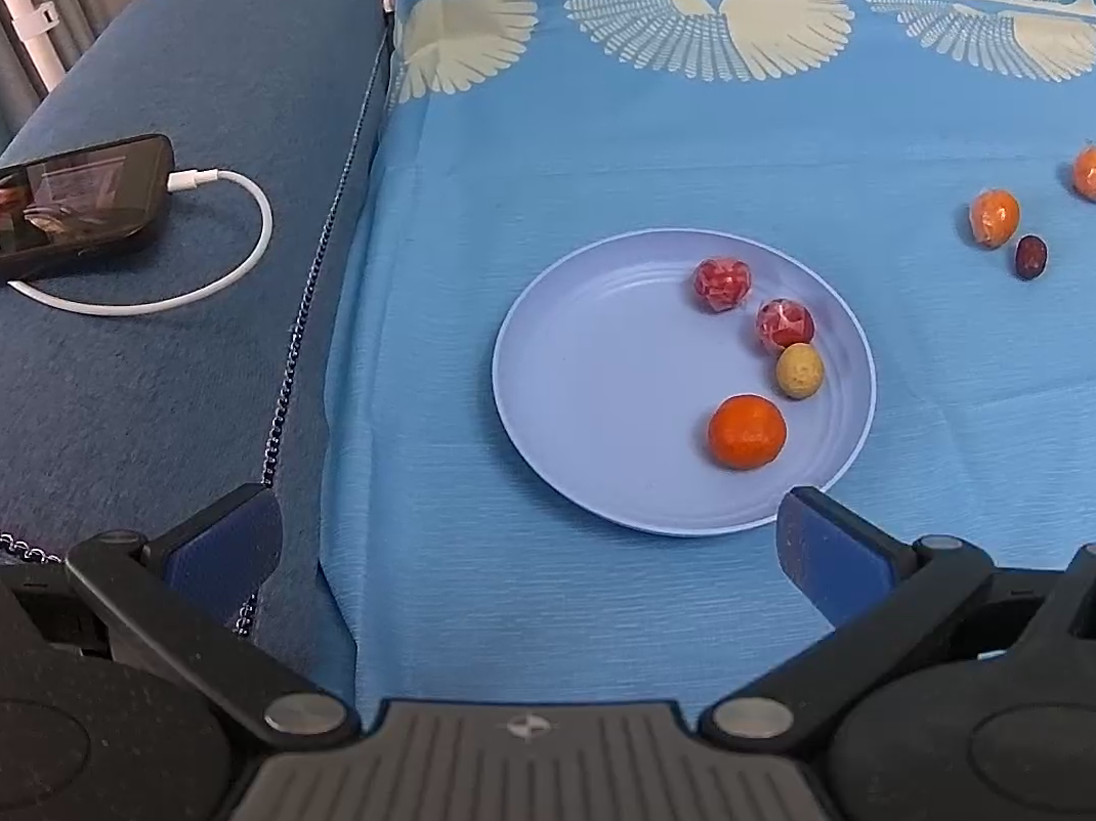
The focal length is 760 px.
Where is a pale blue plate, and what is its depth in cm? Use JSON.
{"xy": [616, 365], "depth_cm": 41.0}
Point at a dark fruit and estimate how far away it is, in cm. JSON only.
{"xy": [1030, 250], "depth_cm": 42.3}
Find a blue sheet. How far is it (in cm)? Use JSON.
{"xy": [1070, 407], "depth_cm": 35.7}
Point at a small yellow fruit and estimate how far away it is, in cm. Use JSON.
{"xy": [798, 370], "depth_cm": 37.9}
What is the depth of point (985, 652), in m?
0.083
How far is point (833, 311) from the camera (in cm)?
40.1
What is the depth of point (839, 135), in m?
0.541
